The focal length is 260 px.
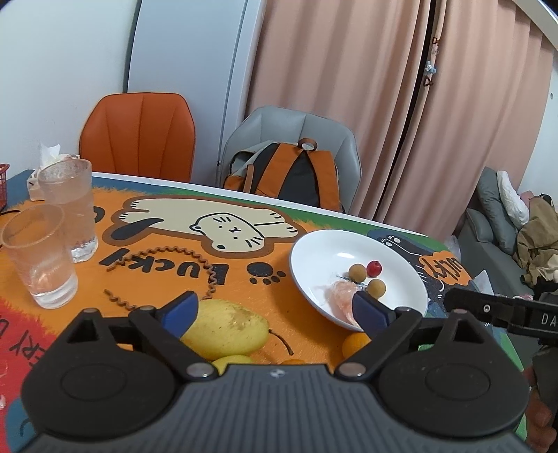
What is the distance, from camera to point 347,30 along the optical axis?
3.722ft

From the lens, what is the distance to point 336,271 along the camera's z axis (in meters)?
0.379

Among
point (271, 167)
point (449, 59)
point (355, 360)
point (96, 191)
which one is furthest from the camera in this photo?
point (449, 59)

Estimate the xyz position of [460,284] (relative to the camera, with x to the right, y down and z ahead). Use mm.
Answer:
(378, 108, 428)

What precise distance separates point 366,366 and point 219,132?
1121 mm

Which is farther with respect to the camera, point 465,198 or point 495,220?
point 465,198

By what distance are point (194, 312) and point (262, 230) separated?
0.327 metres

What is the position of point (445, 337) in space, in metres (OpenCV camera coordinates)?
(0.056, 0.035, 0.067)

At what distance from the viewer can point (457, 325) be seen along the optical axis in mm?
76

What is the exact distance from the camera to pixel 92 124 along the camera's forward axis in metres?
0.747

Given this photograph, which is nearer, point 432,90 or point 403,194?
point 432,90

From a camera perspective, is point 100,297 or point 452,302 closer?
point 452,302

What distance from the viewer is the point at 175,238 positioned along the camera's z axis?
380 millimetres

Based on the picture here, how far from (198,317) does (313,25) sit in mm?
1599

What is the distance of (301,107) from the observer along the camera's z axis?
1422 mm

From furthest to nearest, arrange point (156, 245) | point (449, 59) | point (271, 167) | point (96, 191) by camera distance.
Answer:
point (449, 59) > point (271, 167) > point (96, 191) > point (156, 245)

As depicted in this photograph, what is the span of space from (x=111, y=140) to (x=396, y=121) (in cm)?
154.7

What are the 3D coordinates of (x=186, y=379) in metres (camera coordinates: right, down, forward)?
(-0.023, 0.038, 0.056)

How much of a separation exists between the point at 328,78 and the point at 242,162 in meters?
0.937

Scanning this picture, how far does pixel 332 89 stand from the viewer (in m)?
1.339

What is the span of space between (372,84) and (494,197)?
1382 mm

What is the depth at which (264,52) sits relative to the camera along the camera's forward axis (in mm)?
1224

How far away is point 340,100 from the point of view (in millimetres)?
1371
